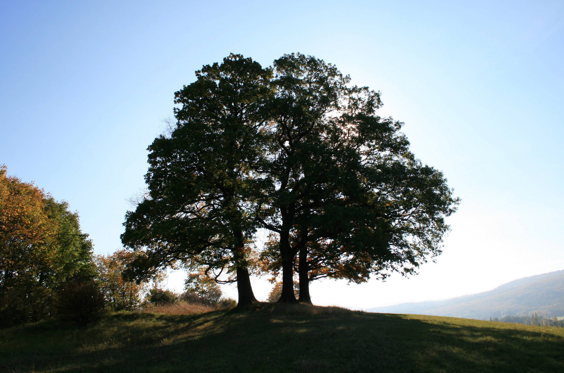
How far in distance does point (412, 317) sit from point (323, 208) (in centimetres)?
1072

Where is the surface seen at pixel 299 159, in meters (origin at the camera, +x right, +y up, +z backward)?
(1.17, 1.81, -21.51)

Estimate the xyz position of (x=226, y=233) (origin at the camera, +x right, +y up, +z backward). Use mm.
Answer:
(-3330, -2832, -19070)

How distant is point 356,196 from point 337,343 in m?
10.4

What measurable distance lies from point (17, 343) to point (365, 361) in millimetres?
17488

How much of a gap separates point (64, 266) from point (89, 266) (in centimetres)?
582

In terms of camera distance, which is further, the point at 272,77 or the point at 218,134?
the point at 272,77

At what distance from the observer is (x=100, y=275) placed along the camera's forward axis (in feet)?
133

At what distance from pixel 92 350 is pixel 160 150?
11775mm

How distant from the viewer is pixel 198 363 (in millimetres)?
11301

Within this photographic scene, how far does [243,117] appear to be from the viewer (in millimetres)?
23674

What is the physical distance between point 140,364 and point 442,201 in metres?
20.0

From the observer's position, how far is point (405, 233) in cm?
2208

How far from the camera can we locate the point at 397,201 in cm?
2182

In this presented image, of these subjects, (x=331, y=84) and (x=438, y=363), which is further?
(x=331, y=84)

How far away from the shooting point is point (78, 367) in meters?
11.3

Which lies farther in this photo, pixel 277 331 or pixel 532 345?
pixel 277 331

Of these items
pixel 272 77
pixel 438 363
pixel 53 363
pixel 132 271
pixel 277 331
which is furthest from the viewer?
pixel 272 77

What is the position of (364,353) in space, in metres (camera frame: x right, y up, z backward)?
(2.98, -6.03, -11.54)

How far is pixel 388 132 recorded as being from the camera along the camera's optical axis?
23.3 meters

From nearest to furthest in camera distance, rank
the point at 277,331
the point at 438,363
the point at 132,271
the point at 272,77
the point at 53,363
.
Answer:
the point at 438,363 < the point at 53,363 < the point at 277,331 < the point at 132,271 < the point at 272,77

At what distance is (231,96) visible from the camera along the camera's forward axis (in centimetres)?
2242

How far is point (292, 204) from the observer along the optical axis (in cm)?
2360
